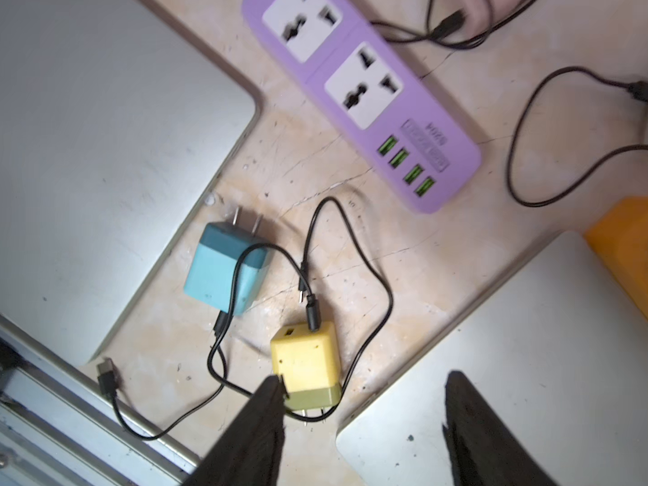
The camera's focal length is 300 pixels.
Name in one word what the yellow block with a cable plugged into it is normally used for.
Charging
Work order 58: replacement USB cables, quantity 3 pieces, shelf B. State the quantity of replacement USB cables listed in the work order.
The work order lists 3 pieces.
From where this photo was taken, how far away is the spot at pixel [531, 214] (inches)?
Roughly 7.5 in.
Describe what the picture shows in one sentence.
A gripper is held above a marble-patterned surface with a purple power strip, teal and yellow chargers, black cables and flat silver devices that look like laptops.
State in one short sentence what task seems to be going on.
The gripper seems to be handling or sorting chargers and cables.
